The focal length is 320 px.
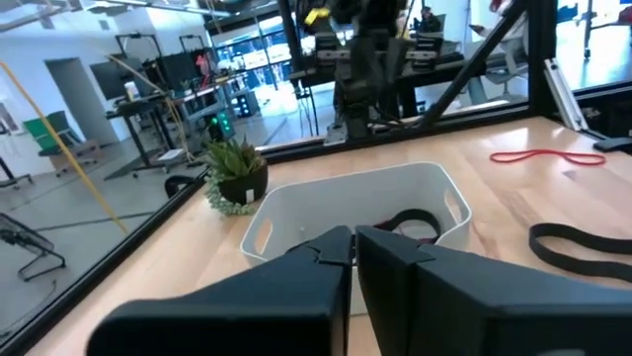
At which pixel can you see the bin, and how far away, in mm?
(297,212), 388 mm

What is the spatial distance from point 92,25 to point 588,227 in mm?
5974

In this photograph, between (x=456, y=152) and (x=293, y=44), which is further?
(x=293, y=44)

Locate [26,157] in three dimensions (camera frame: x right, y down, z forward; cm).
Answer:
(-460.7, -38.5, 498.8)

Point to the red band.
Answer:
(548, 152)

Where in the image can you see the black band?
[583, 242]

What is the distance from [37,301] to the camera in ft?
6.707

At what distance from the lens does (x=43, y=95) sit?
4555 millimetres

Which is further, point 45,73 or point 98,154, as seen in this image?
point 98,154

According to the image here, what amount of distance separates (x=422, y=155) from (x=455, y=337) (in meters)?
0.573

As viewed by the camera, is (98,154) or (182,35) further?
(98,154)

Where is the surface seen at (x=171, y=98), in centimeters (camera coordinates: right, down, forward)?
(-182.2, -103.6, 394.0)

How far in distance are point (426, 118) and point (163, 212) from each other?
1.816 ft

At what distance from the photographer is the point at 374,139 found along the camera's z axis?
0.686m

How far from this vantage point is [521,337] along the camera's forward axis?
34 mm

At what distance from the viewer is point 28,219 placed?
363.7cm

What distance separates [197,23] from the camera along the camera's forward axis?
468.6cm

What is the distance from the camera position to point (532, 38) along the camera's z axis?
571 millimetres

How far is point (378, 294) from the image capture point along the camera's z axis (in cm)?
7.7

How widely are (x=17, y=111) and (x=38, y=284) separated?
421.0 cm
